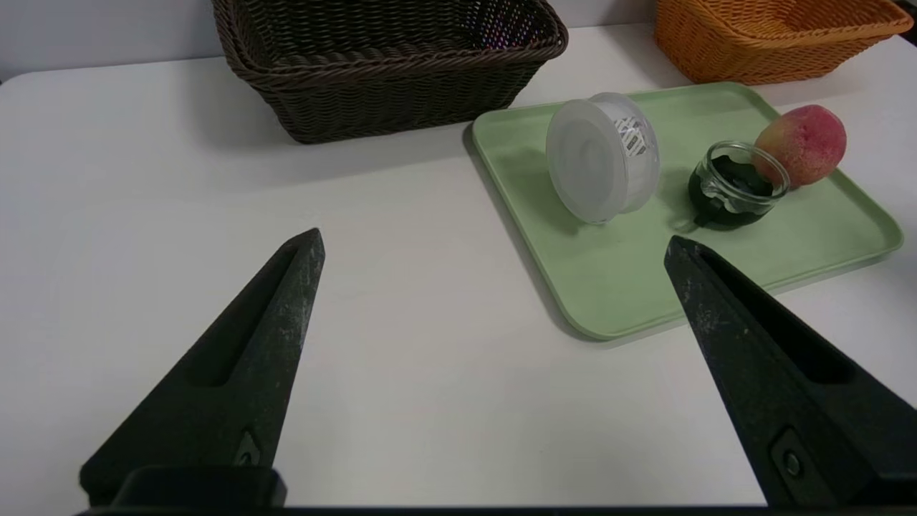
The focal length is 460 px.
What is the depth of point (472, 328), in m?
0.352
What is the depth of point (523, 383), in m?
0.332
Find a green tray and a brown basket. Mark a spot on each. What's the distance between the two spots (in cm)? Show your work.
Green tray: at (826, 230), depth ≈ 45.2 cm
Brown basket: at (367, 67), depth ≈ 35.7 cm
Gap across the image ≈ 45.1 cm
Depth gap = 45.2 - 35.7 = 9.5 cm
Total distance = √(gap across the image² + depth gap²) = √(45.1² + 9.5²) = 46.1 cm
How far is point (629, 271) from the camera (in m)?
0.397
